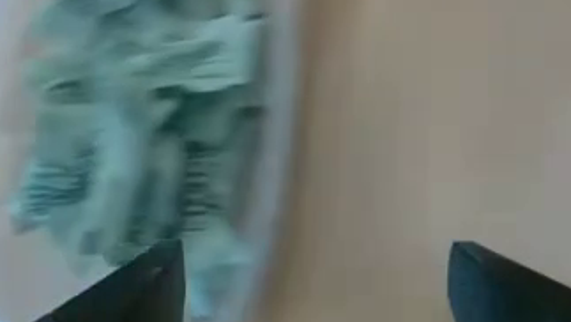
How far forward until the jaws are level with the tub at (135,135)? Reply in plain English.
About 5.6 centimeters.
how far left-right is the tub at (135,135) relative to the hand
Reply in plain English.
4.7 centimeters left, more or less.
